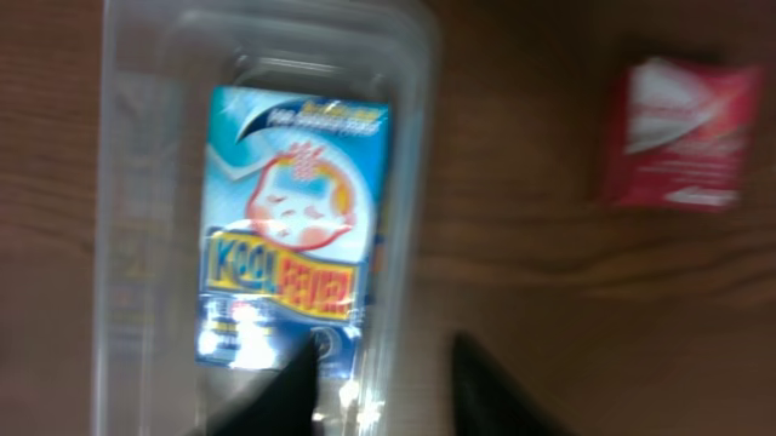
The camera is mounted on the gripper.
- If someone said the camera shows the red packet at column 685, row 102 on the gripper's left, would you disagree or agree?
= disagree
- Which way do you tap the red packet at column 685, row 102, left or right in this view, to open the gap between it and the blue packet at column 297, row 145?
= right
